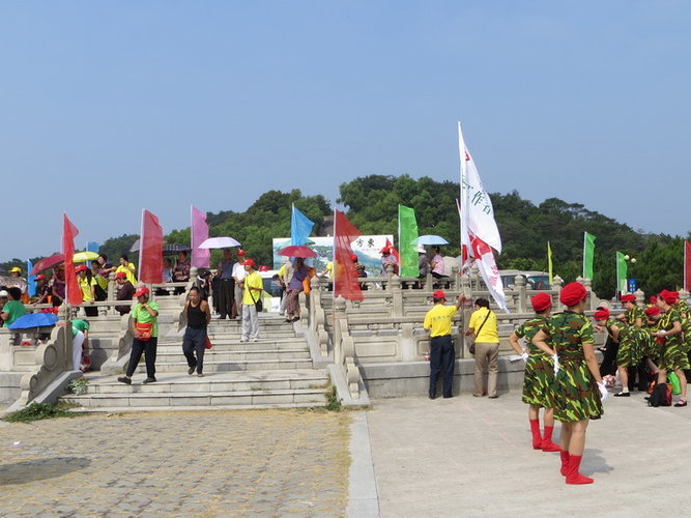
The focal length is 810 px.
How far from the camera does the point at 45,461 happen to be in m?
8.91

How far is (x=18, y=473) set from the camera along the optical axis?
8257mm

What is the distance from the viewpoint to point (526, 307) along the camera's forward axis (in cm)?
1926

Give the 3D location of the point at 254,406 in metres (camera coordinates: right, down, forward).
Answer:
(-1.44, 2.33, 12.87)

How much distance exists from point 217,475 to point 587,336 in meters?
3.81

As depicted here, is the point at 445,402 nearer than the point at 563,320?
No

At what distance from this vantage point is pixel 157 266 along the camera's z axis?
60.1 feet

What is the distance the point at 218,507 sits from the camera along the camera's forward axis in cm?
676

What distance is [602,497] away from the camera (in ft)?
21.8

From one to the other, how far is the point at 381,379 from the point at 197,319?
3298 millimetres

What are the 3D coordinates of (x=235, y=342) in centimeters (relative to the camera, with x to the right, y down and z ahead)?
(-222, 169, 1646)

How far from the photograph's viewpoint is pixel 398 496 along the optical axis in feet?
23.0

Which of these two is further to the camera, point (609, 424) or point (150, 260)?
point (150, 260)

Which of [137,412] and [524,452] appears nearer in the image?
[524,452]

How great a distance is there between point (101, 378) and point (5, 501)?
7788 millimetres

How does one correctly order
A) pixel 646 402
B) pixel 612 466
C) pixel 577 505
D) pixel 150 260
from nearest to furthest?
pixel 577 505, pixel 612 466, pixel 646 402, pixel 150 260

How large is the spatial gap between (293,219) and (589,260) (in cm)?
1015

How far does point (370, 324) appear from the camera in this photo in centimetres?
1528

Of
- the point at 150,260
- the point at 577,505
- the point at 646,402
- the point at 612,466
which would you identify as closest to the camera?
the point at 577,505

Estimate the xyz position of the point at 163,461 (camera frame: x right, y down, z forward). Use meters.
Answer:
(-1.96, 2.18, 8.77)

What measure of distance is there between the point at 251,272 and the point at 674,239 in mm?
44681

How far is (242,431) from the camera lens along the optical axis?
10.7 m

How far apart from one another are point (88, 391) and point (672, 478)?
386 inches
